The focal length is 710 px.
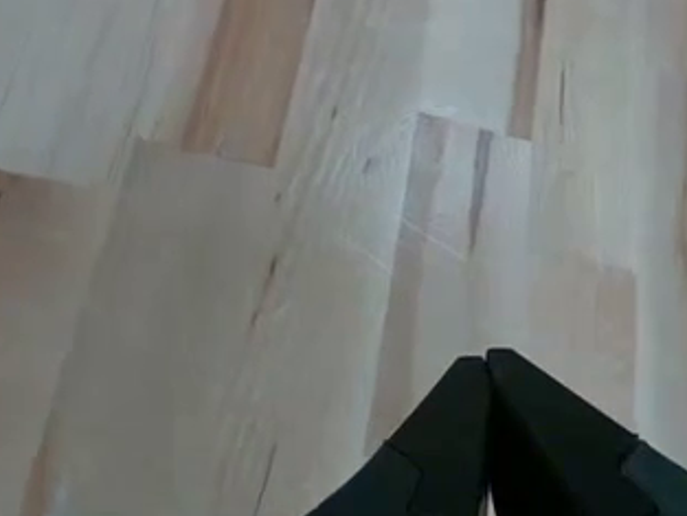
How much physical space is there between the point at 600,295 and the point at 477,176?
0.191ft

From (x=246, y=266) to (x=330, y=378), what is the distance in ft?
0.14

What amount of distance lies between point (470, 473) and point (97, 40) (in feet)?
0.70

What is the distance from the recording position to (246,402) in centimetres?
20.9

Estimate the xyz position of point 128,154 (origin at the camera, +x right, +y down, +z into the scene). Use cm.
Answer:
(-6.5, -3.2, 22.8)

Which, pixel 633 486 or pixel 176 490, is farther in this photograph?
pixel 176 490

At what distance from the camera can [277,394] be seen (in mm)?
211

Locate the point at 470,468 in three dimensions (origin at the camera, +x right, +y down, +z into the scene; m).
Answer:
(0.012, 0.020, 0.067)

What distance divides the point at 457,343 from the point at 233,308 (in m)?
0.07

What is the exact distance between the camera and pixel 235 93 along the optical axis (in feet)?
0.79

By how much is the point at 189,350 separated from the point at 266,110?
8.2 centimetres

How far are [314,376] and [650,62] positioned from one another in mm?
179

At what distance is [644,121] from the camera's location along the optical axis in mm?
259

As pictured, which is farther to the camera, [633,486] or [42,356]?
[42,356]

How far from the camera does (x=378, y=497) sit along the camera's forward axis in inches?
2.43

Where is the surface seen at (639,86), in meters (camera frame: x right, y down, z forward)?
(0.115, -0.066, 0.263)

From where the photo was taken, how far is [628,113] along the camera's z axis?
259 millimetres

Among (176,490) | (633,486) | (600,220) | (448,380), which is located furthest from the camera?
(600,220)

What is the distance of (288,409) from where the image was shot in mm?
210

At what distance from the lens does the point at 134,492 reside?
0.649 feet

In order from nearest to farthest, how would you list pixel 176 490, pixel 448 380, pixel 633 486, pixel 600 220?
pixel 633 486 → pixel 448 380 → pixel 176 490 → pixel 600 220

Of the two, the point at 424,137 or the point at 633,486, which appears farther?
the point at 424,137

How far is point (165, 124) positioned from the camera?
0.763 feet
